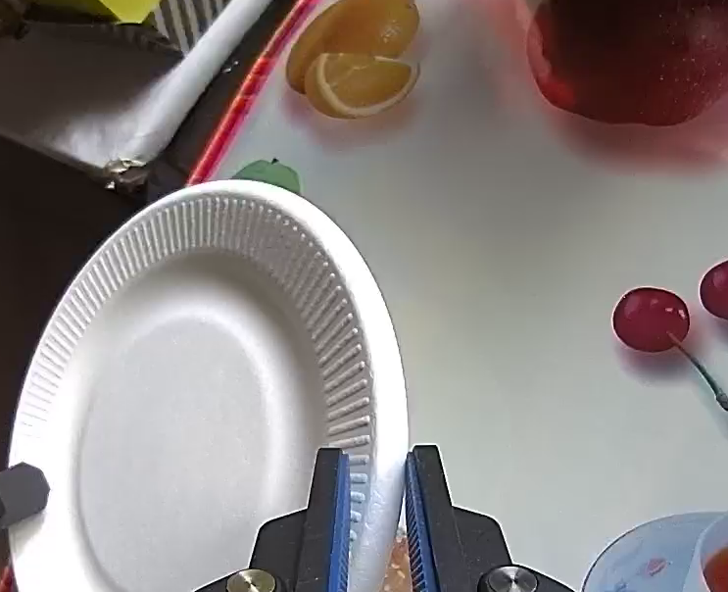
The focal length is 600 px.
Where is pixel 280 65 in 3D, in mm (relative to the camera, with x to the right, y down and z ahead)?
(-39, -108, 267)

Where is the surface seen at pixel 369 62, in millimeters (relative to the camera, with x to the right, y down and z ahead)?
(2, -97, 237)

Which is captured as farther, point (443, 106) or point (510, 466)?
point (443, 106)

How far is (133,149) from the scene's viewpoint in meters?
0.32

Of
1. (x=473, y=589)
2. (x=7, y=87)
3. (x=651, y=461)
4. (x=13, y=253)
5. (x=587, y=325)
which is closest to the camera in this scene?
(x=473, y=589)

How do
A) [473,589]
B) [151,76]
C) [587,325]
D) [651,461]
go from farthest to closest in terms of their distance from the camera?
[151,76]
[587,325]
[651,461]
[473,589]

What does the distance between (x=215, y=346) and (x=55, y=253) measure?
983mm

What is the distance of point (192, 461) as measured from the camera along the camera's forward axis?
166mm

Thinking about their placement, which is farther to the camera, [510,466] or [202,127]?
[202,127]

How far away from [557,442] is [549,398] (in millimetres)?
12

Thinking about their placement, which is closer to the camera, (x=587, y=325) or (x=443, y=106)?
(x=587, y=325)

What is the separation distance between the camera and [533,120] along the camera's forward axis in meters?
0.19

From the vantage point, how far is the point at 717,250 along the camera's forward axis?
144mm

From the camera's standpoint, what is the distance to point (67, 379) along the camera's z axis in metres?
0.20

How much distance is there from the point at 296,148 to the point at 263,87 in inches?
2.12

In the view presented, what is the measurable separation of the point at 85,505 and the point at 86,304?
7.2 centimetres

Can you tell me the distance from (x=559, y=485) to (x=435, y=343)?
5.6 centimetres

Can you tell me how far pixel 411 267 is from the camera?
19.1cm

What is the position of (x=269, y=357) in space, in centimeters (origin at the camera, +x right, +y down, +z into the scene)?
(-2.6, 1.7, 16.3)

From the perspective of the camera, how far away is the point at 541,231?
0.17m

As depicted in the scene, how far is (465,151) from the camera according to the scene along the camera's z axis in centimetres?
19.7

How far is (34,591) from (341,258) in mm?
158

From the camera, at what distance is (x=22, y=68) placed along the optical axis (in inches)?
20.75
